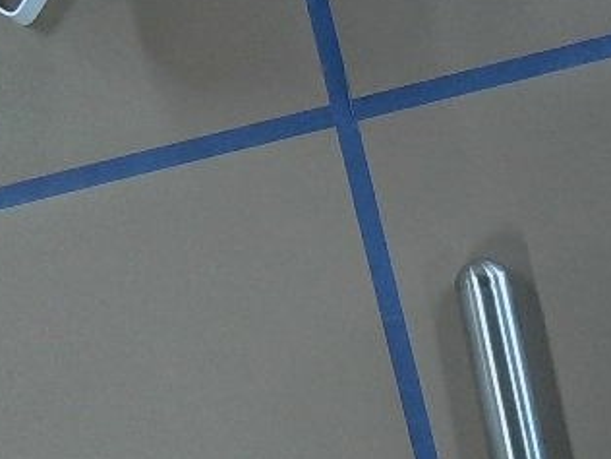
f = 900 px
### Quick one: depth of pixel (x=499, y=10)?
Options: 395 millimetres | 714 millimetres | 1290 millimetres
395 millimetres

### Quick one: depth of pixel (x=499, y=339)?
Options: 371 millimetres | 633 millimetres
371 millimetres

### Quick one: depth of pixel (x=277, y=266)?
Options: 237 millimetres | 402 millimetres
402 millimetres

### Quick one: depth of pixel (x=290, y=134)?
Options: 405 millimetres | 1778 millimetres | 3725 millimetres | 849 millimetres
405 millimetres

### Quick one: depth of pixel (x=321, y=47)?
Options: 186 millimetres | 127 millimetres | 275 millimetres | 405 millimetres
405 millimetres

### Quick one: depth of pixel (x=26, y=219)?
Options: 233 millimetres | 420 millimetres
420 millimetres

